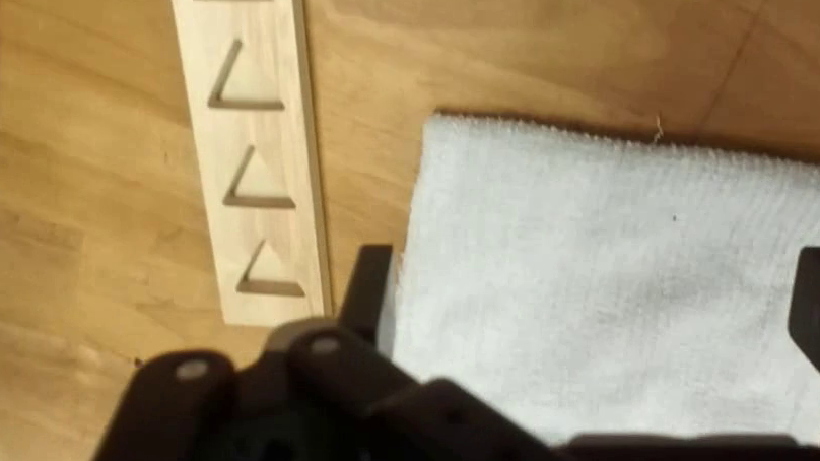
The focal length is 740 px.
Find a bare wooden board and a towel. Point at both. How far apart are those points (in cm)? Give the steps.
Bare wooden board: at (246, 129), depth ≈ 33.9 cm
Towel: at (615, 275), depth ≈ 33.7 cm
Difference in the image plane ≈ 18.0 cm
Depth difference = 33.9 − 33.7 = 0.2 cm
Straight-line distance = √(difference in the image plane² + depth difference²) = √(18.0² + 0.2²) = 18.0 cm
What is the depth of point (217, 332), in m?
0.402
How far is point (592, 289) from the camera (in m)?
0.342
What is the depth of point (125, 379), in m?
0.424
